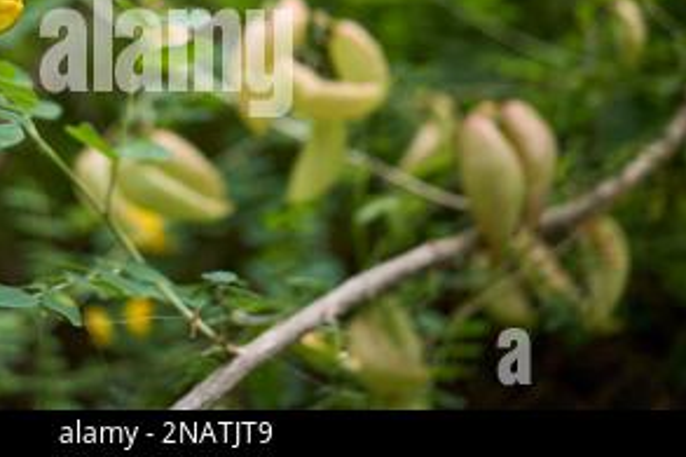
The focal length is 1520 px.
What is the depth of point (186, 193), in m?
0.614
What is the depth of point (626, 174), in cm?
62.2
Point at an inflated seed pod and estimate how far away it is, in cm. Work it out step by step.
Location: (490, 179)
Edges: (476, 113), (504, 249)
Span in pixels = √((504 - 476)² + (249 - 113)²) = 139 px
Real span ≈ 5.2 cm
Distance = focal length × real span / span in pixels = 1520 × 5.2 / 139 = 56.9 cm
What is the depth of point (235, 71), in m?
0.618
